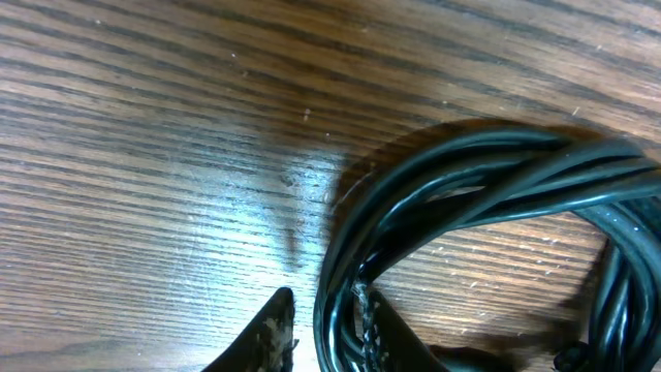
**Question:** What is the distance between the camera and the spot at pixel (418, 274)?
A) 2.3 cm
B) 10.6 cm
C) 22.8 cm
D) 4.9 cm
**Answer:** B) 10.6 cm

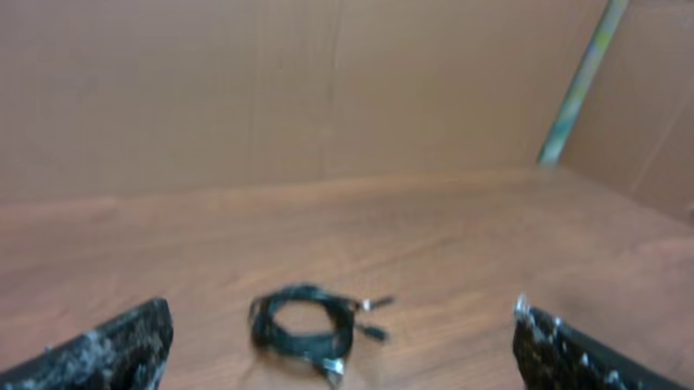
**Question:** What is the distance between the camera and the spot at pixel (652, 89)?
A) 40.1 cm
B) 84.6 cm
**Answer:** B) 84.6 cm

